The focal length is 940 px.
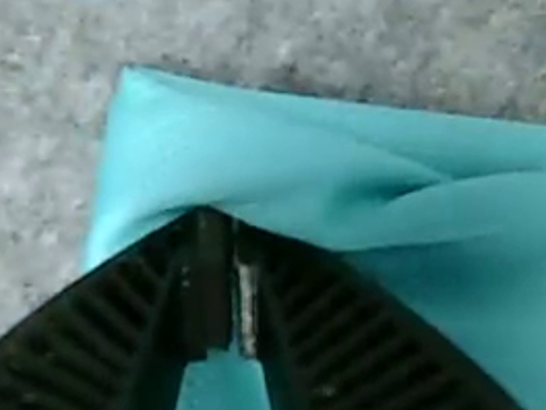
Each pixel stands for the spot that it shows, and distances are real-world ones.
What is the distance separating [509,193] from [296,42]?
0.032 meters

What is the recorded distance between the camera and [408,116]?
11.4 cm

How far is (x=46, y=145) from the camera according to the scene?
0.115 meters

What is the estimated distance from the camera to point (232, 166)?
4.46 inches

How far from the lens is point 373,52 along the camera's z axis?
0.113 meters

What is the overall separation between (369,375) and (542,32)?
47mm

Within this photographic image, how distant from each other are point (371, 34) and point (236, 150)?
21mm

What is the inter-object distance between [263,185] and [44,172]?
0.027 meters

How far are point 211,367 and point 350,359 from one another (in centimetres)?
3.1

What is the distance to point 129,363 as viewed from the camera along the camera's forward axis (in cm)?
9.9

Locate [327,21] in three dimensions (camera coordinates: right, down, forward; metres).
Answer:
(0.007, -0.022, 0.111)

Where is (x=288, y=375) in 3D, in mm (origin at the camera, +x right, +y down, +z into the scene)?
(2, 17, 99)

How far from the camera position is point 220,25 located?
11.0 cm

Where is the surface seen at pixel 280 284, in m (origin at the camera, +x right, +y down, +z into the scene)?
(0.001, 0.009, 0.111)

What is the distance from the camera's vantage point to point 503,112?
117mm

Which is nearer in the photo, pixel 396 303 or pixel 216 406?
pixel 396 303

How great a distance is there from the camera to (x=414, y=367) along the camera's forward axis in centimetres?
9.9

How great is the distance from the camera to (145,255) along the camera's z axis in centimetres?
11.3

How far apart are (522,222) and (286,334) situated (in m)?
0.036
